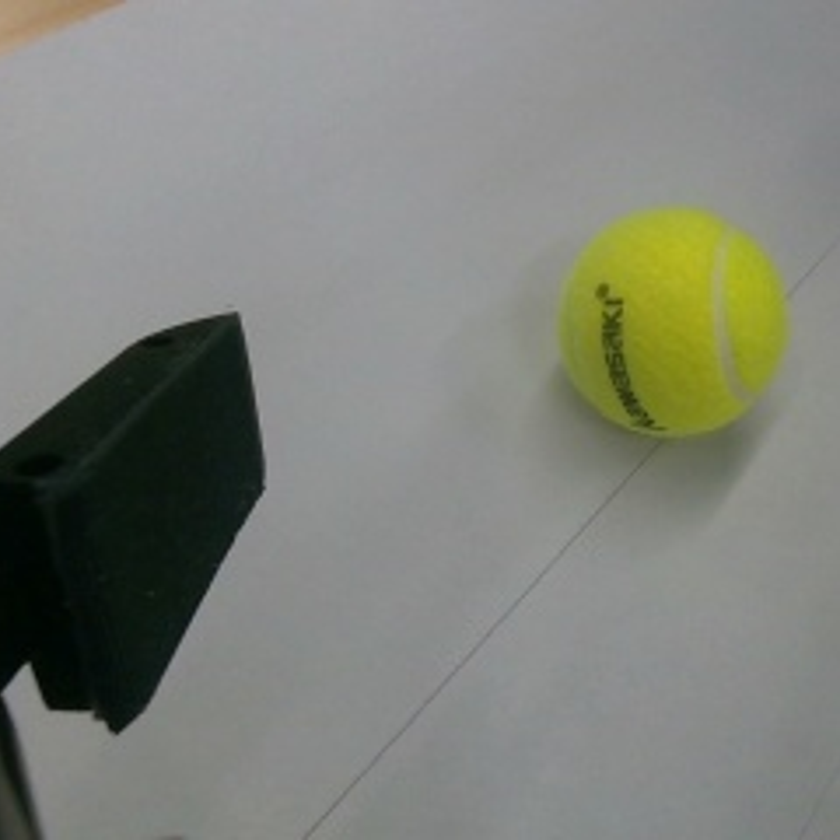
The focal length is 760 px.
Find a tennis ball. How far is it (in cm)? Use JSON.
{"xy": [673, 323], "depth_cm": 19.6}
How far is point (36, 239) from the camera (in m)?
0.255
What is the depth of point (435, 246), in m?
0.275
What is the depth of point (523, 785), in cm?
18.7
